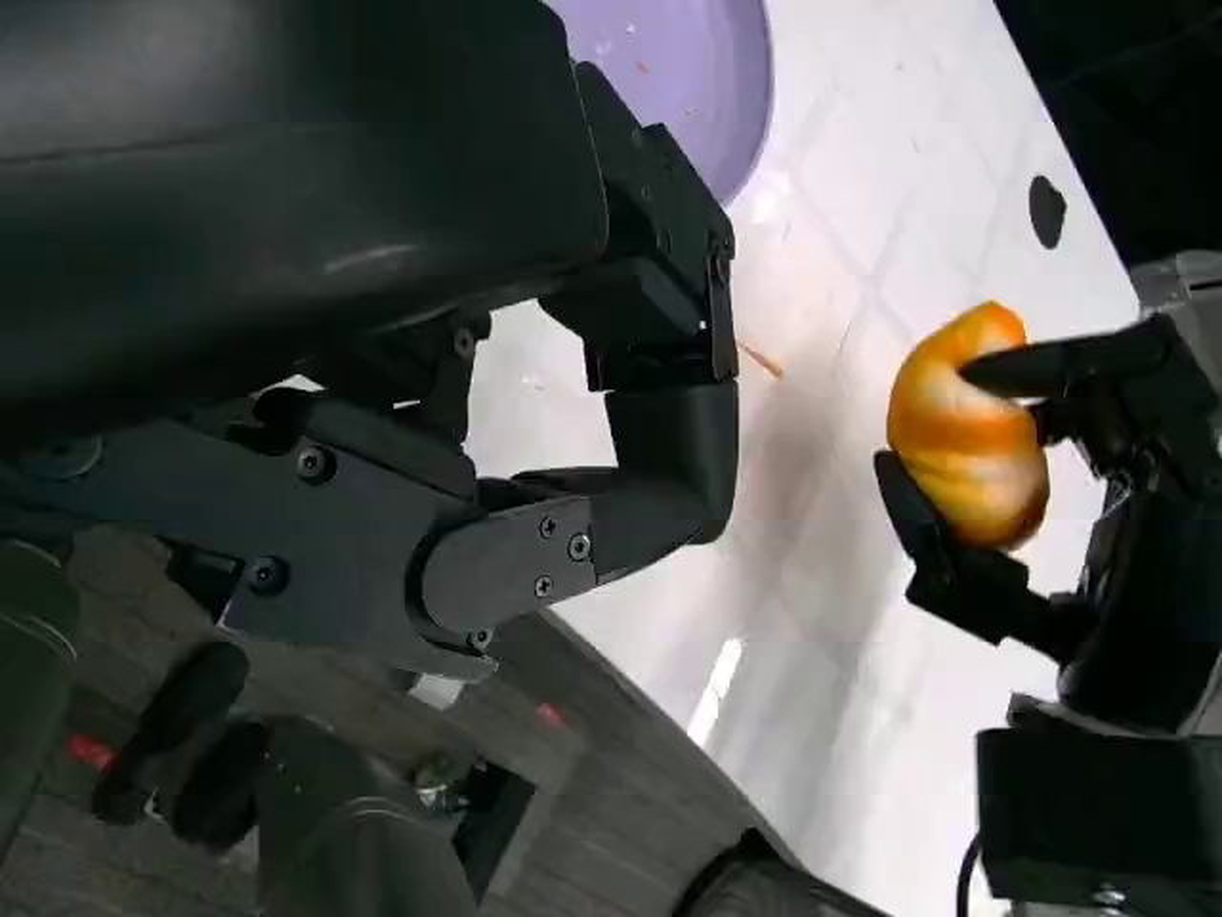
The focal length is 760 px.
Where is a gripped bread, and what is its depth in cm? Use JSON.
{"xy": [965, 449], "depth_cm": 26.3}
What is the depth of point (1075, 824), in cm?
21.0
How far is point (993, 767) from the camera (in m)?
0.226
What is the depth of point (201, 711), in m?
0.811
